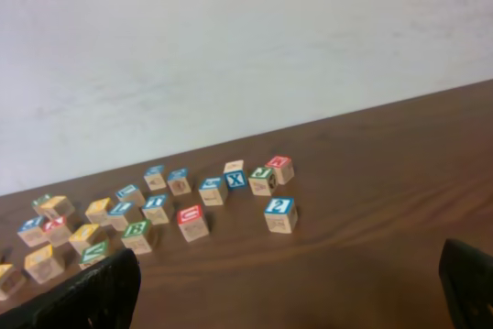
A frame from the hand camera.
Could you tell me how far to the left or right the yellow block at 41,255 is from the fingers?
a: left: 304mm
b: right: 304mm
a

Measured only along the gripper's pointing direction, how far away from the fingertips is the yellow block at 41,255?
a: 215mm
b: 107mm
a

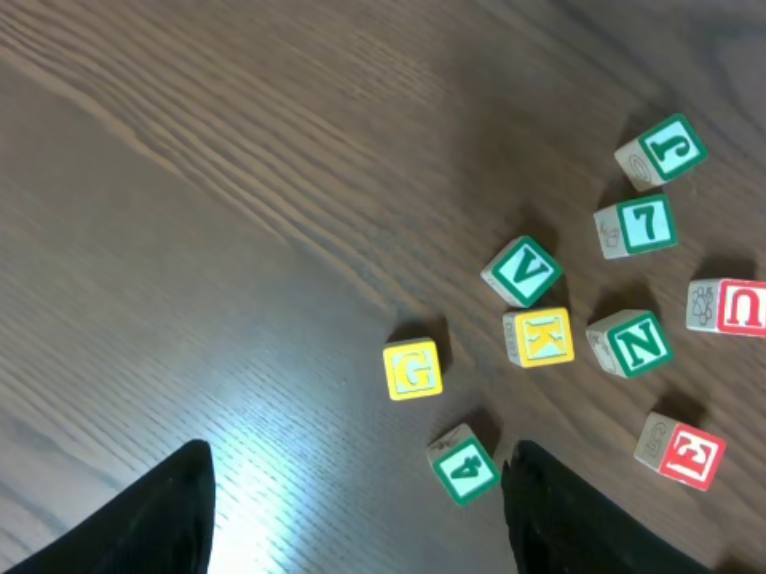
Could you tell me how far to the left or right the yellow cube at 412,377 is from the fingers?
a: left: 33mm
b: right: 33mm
b

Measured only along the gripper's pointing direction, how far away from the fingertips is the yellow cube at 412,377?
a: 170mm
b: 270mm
a

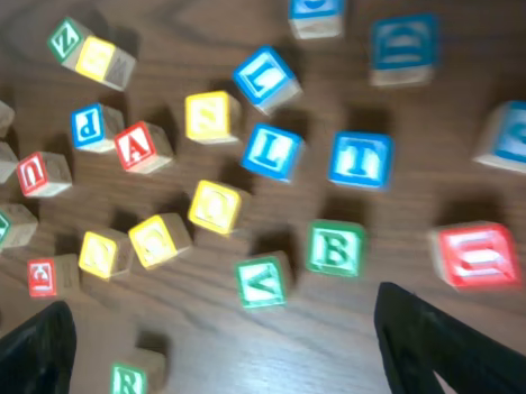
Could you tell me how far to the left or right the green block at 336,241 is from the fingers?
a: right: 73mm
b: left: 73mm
a

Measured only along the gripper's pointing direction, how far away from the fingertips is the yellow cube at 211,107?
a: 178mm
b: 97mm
a

